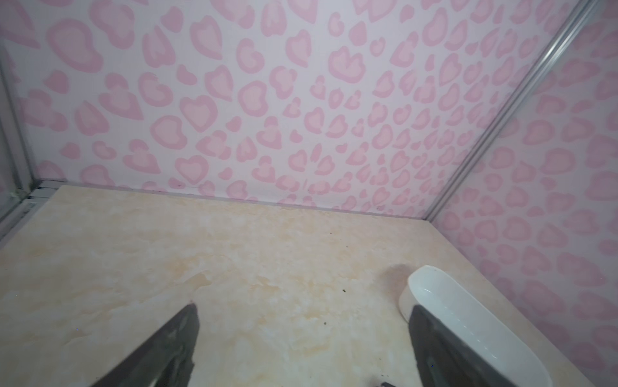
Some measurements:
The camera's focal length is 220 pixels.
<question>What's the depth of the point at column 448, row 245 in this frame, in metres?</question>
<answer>Looks like 0.797 metres.</answer>
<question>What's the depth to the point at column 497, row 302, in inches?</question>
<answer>24.9 inches from the camera.</answer>
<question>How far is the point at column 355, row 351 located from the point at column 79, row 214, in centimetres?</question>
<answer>54.2 centimetres or so.</answer>
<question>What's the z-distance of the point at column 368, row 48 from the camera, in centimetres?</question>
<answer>I'd say 51.3 centimetres.</answer>
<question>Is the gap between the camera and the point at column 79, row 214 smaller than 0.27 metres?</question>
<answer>no</answer>
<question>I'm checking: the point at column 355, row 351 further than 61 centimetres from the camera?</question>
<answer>no</answer>
